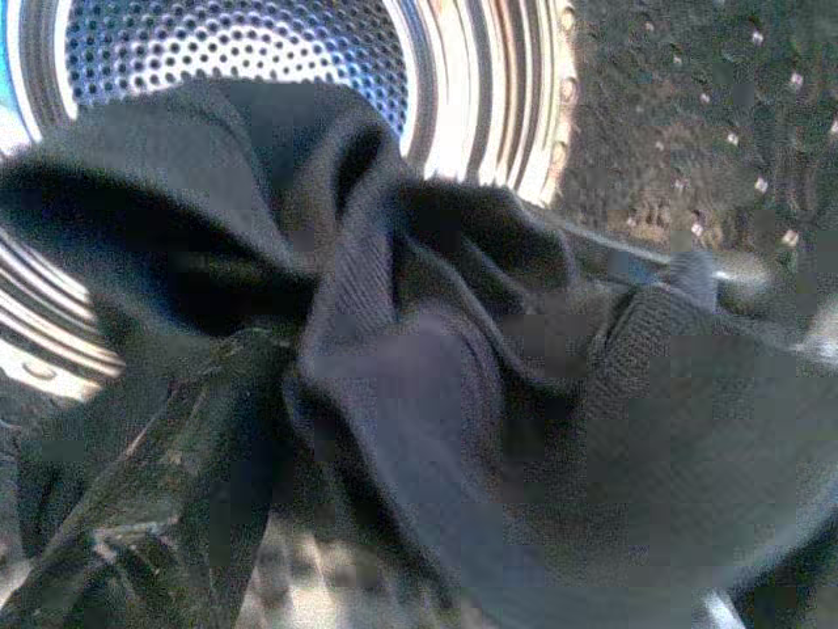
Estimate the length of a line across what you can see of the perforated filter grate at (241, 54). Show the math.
Actual span ≈ 30.4 cm
Endpoints: (68, 40), (403, 68)
Span in pixels = √((403 − 68)² + (68 − 40)²) = 336 px
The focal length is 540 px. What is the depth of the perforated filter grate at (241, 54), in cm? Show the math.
Depth = focal length × actual span / span in pixels = 540 × 30.4 / 336 = 48.9 cm
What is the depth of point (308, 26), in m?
0.53
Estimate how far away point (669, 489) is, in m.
0.07
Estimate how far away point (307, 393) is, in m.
0.07
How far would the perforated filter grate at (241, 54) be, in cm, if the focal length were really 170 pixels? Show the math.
Depth = focal length × actual span / span in pixels = 170 × 30.4 / 336 = 15.4 cm
